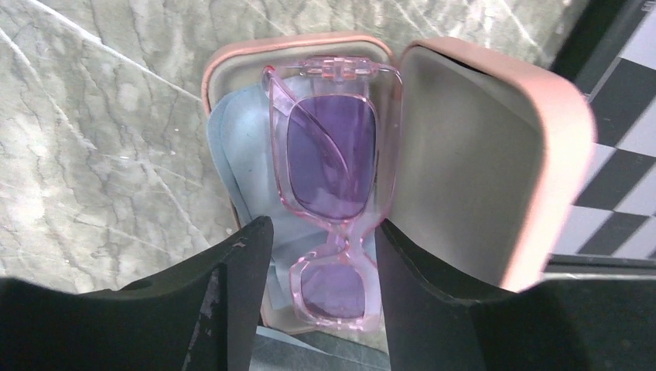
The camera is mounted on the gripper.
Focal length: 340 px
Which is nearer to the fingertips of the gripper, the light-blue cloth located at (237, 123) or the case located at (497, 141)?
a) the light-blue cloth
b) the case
a
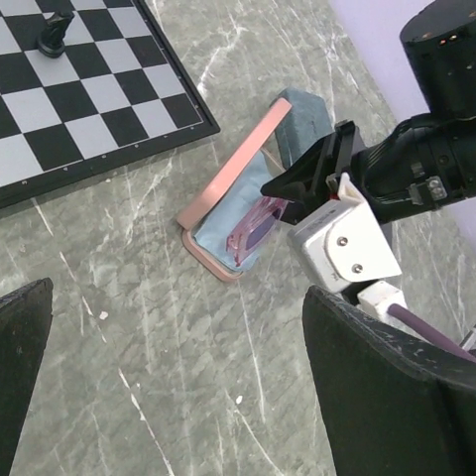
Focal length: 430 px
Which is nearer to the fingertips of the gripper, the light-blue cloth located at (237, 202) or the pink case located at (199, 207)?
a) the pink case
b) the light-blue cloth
a
